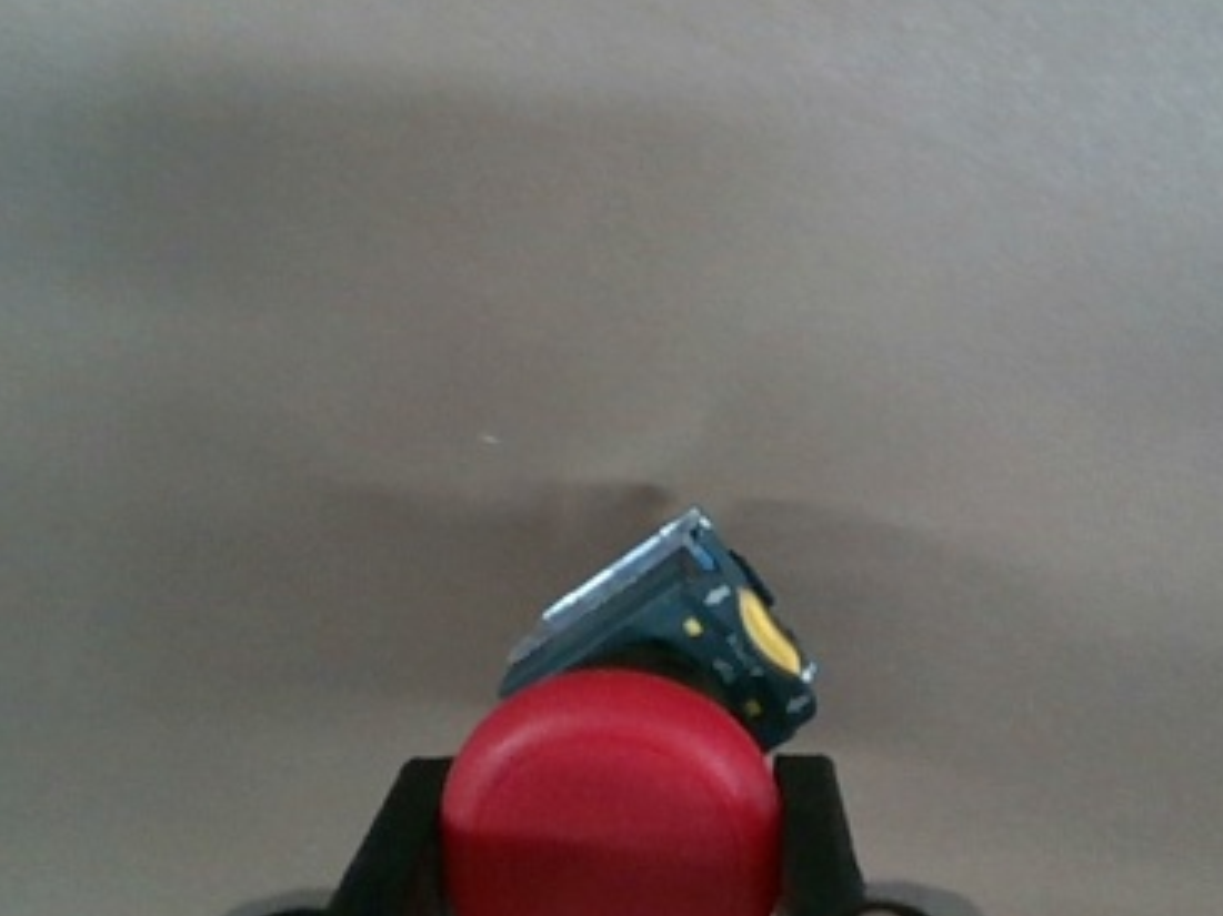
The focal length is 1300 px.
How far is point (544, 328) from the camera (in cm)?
21.8
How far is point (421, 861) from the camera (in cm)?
13.7
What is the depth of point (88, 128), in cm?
21.0
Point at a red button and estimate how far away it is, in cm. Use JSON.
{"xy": [611, 811], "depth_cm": 13.6}
